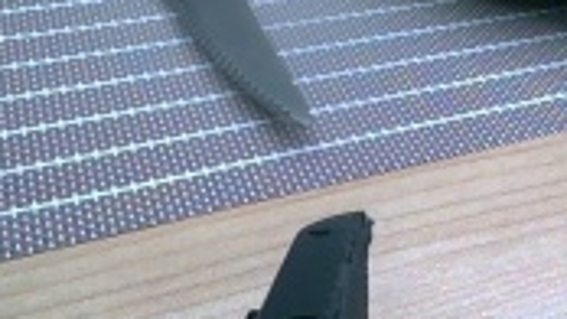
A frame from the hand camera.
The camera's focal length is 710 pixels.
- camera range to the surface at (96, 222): 15 centimetres.
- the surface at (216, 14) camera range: 20 centimetres.
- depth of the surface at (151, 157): 17 centimetres.
